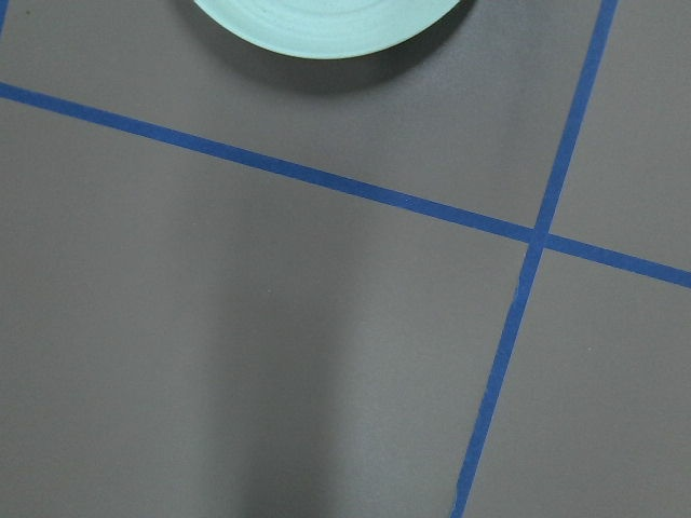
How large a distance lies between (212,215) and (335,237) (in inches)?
3.44

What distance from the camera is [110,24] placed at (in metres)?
0.345

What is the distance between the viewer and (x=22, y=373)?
0.360 metres

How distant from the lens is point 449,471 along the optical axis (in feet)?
1.136

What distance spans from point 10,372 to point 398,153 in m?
0.320

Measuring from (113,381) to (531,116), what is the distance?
1.128 feet

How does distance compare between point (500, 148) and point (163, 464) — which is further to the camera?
point (163, 464)

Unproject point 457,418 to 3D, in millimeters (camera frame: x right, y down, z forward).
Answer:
(77, 111, 344)

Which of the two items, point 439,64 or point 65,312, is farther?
point 65,312

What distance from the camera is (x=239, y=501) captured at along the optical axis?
0.355 m

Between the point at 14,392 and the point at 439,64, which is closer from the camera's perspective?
the point at 439,64

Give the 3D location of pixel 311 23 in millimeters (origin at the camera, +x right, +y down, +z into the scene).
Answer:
(-22, -153, 326)

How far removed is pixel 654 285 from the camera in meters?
0.333

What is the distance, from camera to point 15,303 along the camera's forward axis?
0.357 metres

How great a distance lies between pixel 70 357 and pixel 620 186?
39.9 cm

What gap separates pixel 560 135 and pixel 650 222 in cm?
8.3

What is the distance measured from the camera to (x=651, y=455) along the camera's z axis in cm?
33.8

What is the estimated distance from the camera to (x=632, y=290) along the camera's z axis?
33.4 centimetres

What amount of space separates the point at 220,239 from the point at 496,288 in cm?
19.2

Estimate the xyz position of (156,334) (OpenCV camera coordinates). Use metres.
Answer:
(-0.134, 0.054, 0.353)

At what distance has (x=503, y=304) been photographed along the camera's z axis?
33.9 centimetres
